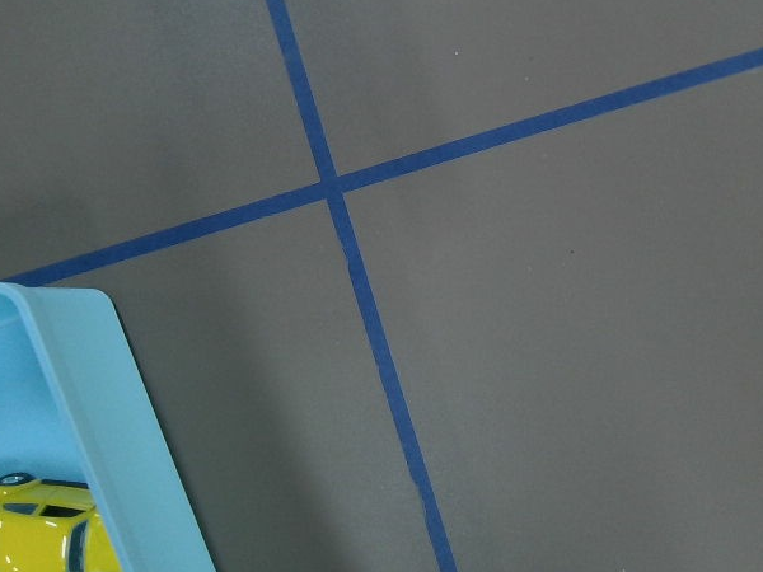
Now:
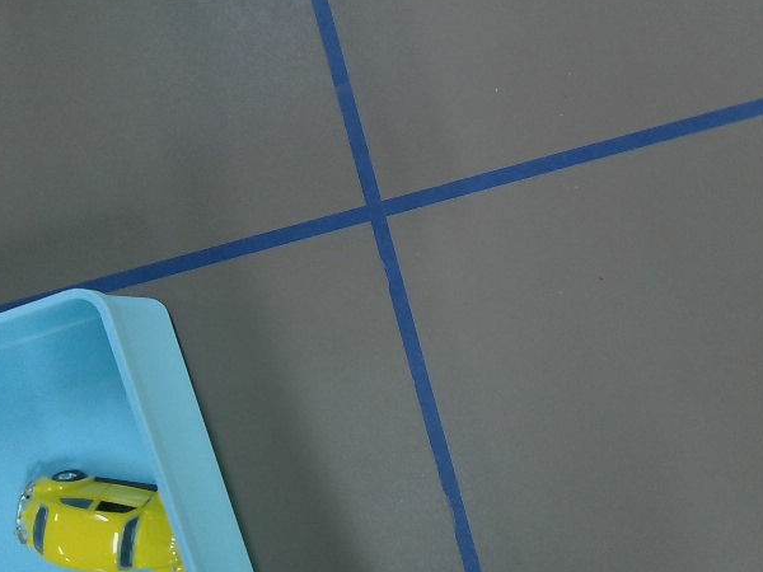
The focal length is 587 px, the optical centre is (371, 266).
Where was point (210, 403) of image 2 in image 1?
[163, 397]
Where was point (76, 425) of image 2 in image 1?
[21, 425]
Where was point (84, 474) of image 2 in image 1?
[31, 477]
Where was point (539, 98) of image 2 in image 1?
[503, 61]
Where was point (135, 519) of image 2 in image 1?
[84, 522]
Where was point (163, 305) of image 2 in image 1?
[106, 295]
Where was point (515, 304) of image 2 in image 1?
[483, 282]
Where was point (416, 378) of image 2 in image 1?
[380, 363]
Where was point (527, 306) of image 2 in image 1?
[495, 284]
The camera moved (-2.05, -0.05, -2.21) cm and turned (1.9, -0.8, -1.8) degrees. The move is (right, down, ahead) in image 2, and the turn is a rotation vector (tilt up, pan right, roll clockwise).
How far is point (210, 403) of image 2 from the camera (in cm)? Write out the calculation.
In image 1: (163, 397)
Lens distortion: small
Without the rotation = (163, 397) rotated by (-1.9, 0.8, 1.8) degrees = (166, 410)
Disparity in x = 166 − 210 = -44 px
Pixels from centre = 166 − 371 = -205 px
Depth = (focal length × move right − pixels from centre × move ahead) / disparity = (587 × (-2.05) − (-205) × (-2.21)) / (-44) = (-1203.35 − 453.05) / (-44) = -1656.4 / (-44) = 37.6 cm
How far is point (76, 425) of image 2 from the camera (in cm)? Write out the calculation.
In image 1: (21, 425)
Lens distortion: small
Without the rotation = (21, 425) rotated by (-1.9, 0.8, 1.8) degrees = (24, 434)
Disparity in x = 24 − 76 = -52 px
Pixels from centre = 24 − 371 = -347 px
Depth = (focal length × move right − pixels from centre × move ahead) / disparity = (587 × (-2.05) − (-347) × (-2.21)) / (-52) = (-1203.35 − 766.87) / (-52) = -1970.22 / (-52) = 37.9 cm
